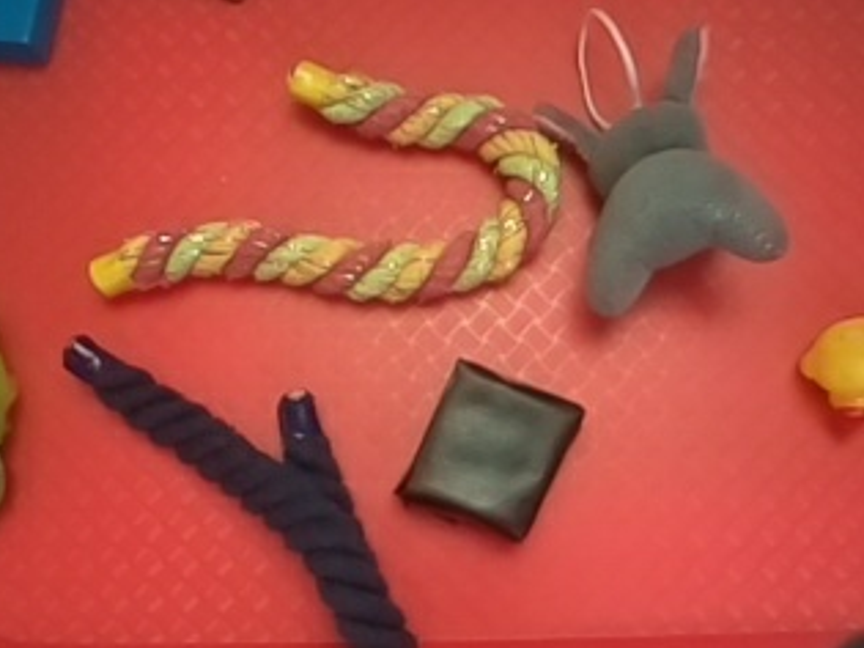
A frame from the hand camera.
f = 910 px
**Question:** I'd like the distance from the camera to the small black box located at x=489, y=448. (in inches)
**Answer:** It's about 12 in away.

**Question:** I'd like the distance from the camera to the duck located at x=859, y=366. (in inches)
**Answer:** It's about 12 in away.

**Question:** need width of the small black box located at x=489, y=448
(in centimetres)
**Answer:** It measures about 4 cm.

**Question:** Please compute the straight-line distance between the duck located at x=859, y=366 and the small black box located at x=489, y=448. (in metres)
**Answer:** Around 0.12 m.

